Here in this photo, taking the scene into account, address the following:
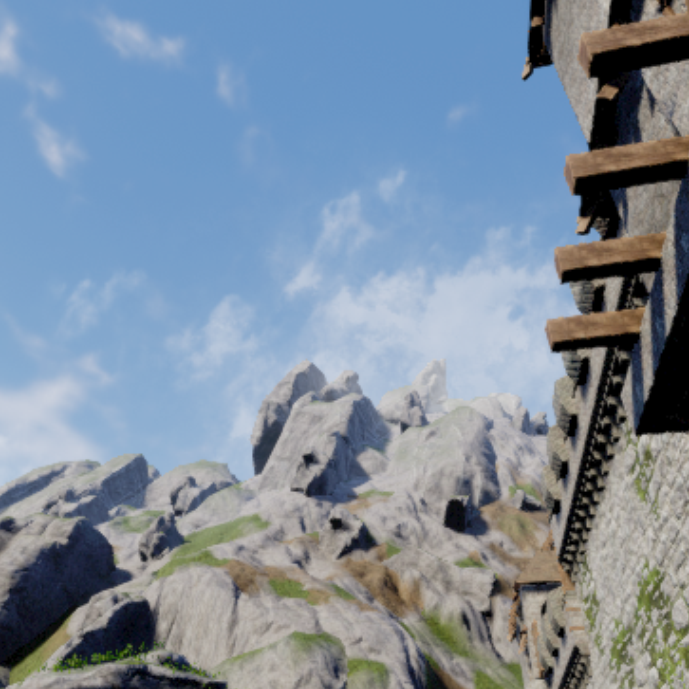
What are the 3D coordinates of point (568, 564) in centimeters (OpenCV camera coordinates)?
(1047, 1051, 2761)

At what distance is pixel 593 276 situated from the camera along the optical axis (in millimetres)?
9747

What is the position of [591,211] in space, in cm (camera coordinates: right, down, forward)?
(560, -283, 1488)

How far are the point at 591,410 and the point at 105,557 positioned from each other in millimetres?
66447

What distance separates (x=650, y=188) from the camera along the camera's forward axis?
481 inches

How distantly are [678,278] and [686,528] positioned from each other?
28.7 ft

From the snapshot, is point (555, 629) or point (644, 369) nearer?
point (644, 369)

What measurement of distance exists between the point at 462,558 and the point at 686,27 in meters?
69.4

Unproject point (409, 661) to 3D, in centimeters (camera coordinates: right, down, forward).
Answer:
(483, 2392, 4241)

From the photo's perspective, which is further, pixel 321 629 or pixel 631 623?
pixel 321 629

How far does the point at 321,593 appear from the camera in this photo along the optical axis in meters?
52.2

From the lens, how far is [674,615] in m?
15.5

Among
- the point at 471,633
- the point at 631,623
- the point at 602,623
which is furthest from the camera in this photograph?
the point at 471,633

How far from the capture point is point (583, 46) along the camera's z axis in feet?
26.1

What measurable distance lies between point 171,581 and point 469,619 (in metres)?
29.2

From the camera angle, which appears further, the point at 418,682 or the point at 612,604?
the point at 418,682

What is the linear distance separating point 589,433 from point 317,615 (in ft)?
111

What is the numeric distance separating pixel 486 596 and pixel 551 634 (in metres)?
33.5

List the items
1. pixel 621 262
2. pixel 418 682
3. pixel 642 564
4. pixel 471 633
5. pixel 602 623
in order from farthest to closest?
pixel 471 633
pixel 418 682
pixel 602 623
pixel 642 564
pixel 621 262

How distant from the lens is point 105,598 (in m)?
48.0

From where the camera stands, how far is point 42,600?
59.5 meters

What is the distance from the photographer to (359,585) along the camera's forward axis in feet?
193

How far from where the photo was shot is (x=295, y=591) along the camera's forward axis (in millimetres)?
52370
